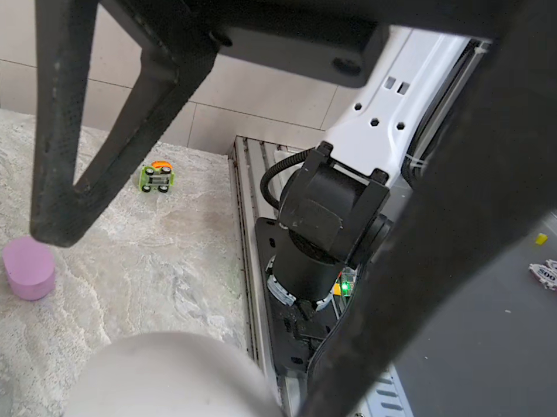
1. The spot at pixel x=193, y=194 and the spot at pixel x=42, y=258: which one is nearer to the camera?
the spot at pixel x=42, y=258
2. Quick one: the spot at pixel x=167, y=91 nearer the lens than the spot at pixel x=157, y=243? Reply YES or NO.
YES
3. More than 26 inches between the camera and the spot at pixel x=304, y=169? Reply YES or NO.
NO
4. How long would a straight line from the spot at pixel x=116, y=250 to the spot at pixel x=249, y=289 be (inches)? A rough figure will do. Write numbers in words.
six inches
